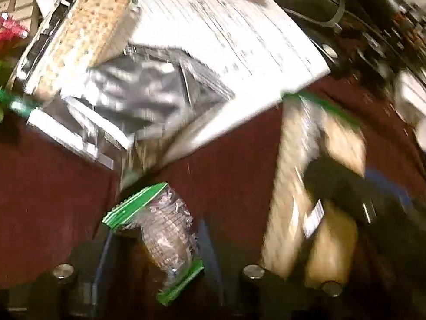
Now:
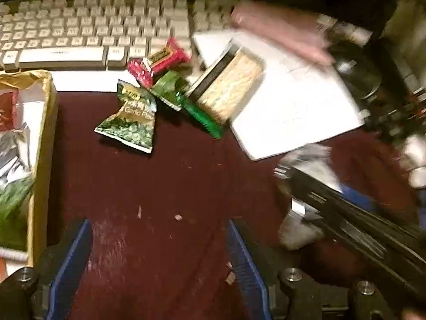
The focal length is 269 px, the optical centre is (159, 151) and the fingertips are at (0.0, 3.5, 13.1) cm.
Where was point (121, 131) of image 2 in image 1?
out of view
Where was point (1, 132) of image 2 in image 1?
out of view
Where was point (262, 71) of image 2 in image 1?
[130, 5]
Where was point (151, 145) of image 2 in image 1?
out of view
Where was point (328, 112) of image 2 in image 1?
[274, 59]
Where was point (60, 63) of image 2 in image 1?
out of view
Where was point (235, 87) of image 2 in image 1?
[84, 45]
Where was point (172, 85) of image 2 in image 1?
out of view
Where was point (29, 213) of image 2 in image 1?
out of view
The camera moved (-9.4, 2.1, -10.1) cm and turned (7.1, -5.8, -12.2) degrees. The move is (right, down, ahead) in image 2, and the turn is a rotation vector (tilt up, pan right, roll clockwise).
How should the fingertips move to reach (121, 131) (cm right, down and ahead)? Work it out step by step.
Same point in image 1: out of view, so can't triangulate
Estimated depth ≈ 23.6 cm
Right of the camera = (x - centre x) × depth / focal length = (121 - 159) × 23.6 / 269 = -3.3 cm
Down from the camera = (y - centre y) × depth / focal length = (131 - 151) × 23.6 / 269 = -1.8 cm
From the fingertips = (right, down, depth) - fingertips = (-3.3, -1.8, 23.6) - (0.0, 3.5, 13.1) = (-3.3, -5.3, 10.5) cm
Between the fingers? no
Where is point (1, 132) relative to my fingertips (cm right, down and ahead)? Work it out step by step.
Same point in image 1: out of view, so can't triangulate
Estimated depth ≈ 20.9 cm
Right of the camera ≈ -14.0 cm
Down from the camera ≈ -1.7 cm
From the fingertips = (right, down, depth) - fingertips = (-14.0, -1.7, 20.9) - (0.0, 3.5, 13.1) = (-14.0, -5.2, 7.8) cm
Between the fingers? no
